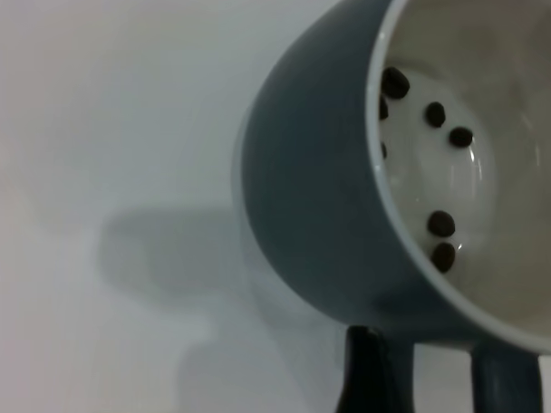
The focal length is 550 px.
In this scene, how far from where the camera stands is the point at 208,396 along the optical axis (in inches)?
7.00

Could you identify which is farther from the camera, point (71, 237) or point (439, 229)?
point (439, 229)

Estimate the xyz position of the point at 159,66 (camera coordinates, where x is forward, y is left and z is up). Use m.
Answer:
(0.177, 0.037, 0.045)

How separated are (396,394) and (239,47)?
0.415 feet

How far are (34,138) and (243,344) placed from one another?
0.092 metres

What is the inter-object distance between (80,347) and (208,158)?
0.232 ft

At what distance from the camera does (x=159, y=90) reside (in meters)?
0.177

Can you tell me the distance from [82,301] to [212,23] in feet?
0.321

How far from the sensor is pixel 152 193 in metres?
0.175

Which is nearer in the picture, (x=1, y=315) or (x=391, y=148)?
(x=1, y=315)

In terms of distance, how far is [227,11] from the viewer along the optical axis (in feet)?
0.599

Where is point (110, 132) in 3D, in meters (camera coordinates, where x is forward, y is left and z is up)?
(0.172, 0.051, 0.023)

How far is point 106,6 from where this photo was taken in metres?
0.173

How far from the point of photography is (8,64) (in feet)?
0.544

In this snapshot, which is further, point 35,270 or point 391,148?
point 391,148

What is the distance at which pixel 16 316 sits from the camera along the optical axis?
164 millimetres

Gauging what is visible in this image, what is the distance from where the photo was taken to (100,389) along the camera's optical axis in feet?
0.556

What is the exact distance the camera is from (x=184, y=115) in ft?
0.585

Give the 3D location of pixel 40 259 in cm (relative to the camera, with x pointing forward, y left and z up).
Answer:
(16.6, 7.1, -1.6)
